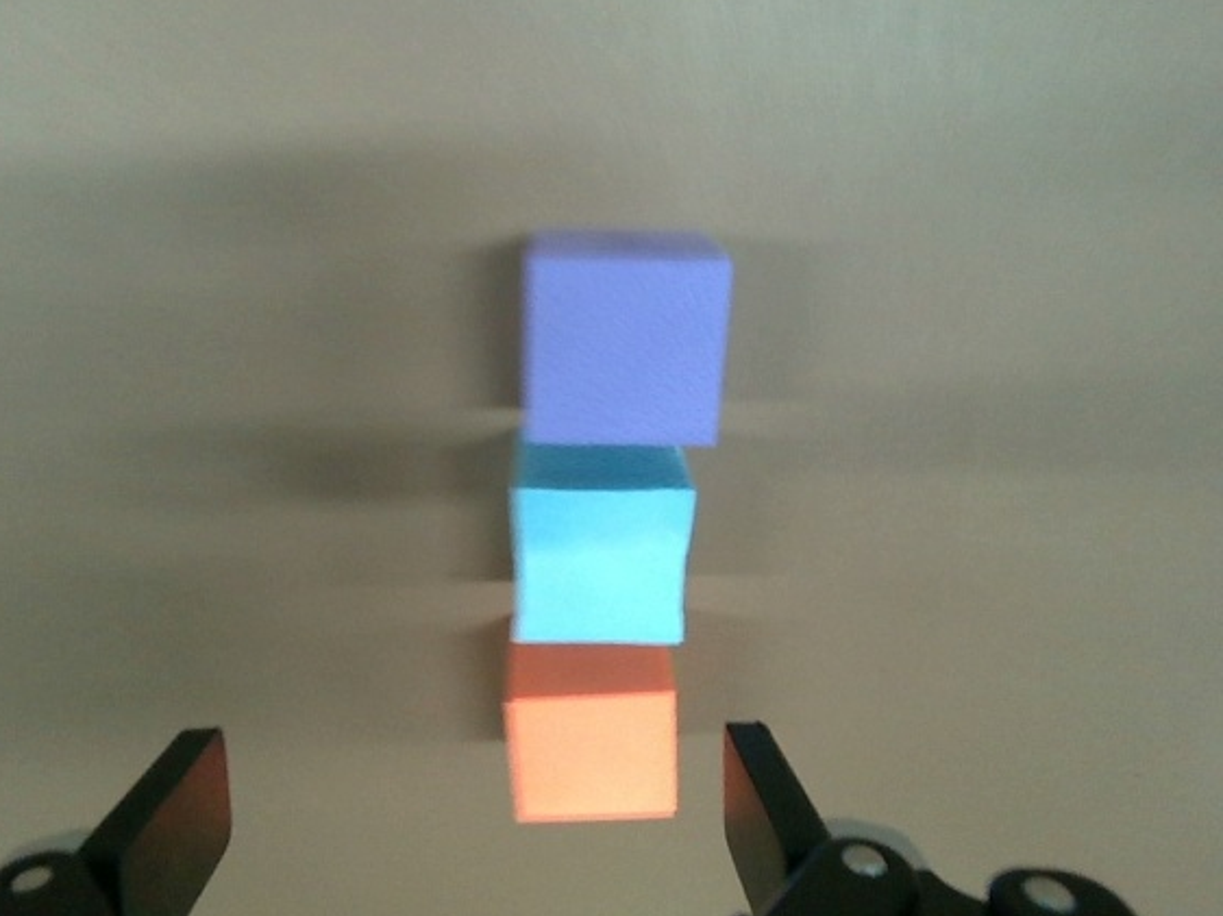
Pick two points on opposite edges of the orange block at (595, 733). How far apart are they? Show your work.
Real size ~ 6.2 cm
Opposite edges: (508, 733), (675, 733)
Apparent size = 675 - 508 = 167 px
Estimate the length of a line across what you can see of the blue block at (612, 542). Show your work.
Real size ~ 5.4 cm
Opposite edges: (514, 542), (688, 542)
Apparent size = 688 - 514 = 174 px
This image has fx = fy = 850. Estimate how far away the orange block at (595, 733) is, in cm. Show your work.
Distance = focal length * real size / apparent size = 850 * 6.2 / 167 = 31.6 cm
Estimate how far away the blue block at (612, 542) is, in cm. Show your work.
Distance = focal length * real size / apparent size = 850 * 5.4 / 174 = 26.4 cm
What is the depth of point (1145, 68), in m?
0.268
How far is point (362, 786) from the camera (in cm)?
39.4
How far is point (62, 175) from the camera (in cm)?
29.0
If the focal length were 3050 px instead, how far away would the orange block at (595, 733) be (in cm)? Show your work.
Distance = focal length * real size / apparent size = 3050 * 6.2 / 167 = 113.2 cm
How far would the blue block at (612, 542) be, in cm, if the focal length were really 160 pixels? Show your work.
Distance = focal length * real size / apparent size = 160 * 5.4 / 174 = 5.0 cm
